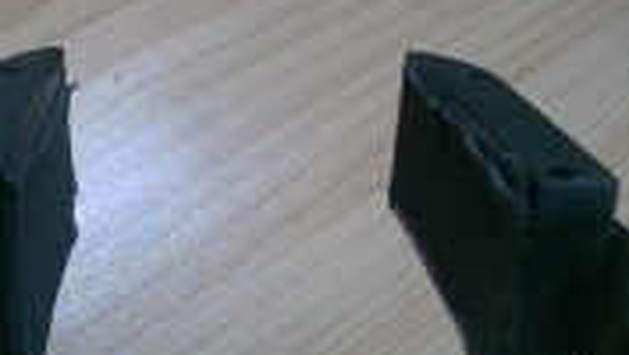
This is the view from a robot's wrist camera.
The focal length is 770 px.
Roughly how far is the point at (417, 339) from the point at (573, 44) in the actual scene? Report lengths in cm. approximately 11.0 cm
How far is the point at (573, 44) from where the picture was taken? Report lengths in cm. approximately 22.9 cm
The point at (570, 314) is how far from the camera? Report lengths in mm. approximately 84 mm
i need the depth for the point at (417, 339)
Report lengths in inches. approximately 6.4 in
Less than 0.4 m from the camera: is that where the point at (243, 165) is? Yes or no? yes
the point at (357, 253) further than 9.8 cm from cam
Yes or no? yes
